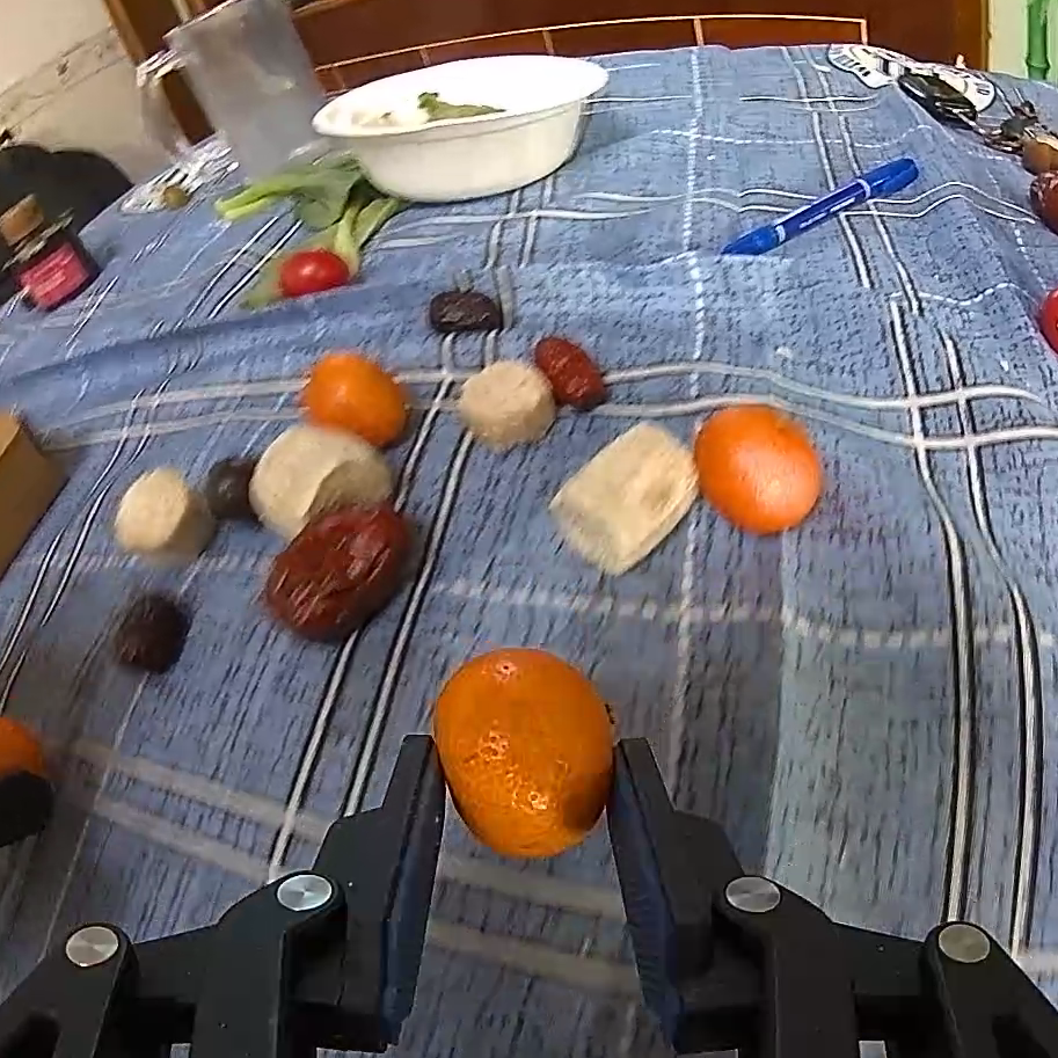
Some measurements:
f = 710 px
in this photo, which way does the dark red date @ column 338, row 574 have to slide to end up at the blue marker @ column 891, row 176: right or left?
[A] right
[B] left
[A]
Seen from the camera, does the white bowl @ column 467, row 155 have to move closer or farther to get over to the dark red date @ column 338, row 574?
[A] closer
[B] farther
[A]
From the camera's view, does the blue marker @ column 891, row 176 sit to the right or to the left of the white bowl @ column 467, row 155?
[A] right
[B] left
[A]
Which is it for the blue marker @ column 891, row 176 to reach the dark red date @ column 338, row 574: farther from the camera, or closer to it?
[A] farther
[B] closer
[B]
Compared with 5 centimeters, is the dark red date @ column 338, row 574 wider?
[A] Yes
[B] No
[B]
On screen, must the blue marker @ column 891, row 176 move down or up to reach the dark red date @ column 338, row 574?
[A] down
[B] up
[A]
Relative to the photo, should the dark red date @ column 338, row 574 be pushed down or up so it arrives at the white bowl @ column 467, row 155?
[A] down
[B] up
[B]
